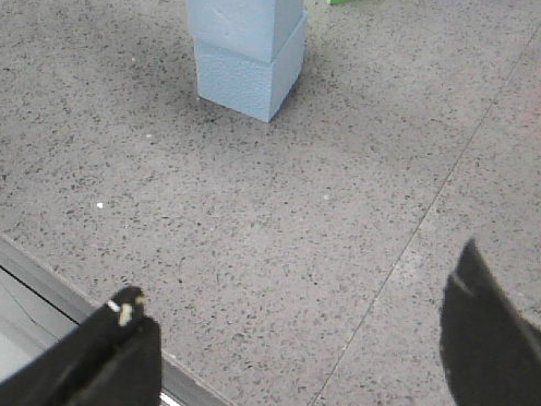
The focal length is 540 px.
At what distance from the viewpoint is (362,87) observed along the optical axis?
0.425 m

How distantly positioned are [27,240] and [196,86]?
16.4cm

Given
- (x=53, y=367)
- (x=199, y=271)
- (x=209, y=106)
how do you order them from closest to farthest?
(x=53, y=367) → (x=199, y=271) → (x=209, y=106)

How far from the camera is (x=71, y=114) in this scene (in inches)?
15.42

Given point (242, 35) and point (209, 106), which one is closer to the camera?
point (242, 35)

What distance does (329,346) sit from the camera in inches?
12.23

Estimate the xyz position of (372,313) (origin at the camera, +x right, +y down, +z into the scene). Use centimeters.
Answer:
(6.1, 6.6, 32.2)

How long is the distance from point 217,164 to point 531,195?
0.222 metres

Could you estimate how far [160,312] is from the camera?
31.6 centimetres

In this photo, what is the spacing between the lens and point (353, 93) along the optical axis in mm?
420

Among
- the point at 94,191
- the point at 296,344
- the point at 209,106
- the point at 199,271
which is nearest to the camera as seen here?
the point at 296,344

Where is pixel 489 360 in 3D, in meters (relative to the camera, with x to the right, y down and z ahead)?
(0.037, 0.026, 0.092)

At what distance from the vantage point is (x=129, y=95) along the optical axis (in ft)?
1.328

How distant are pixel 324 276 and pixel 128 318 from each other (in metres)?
0.241

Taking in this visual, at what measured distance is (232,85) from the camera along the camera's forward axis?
38.3 centimetres

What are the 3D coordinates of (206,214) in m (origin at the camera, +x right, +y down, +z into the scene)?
(-0.042, 0.007, 0.353)

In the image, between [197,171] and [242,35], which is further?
[197,171]

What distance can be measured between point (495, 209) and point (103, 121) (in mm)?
284

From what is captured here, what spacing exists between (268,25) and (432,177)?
15.7 centimetres

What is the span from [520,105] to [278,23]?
0.721 feet

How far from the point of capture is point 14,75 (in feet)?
1.342

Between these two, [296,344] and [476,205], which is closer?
[296,344]

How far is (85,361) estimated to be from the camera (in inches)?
3.38
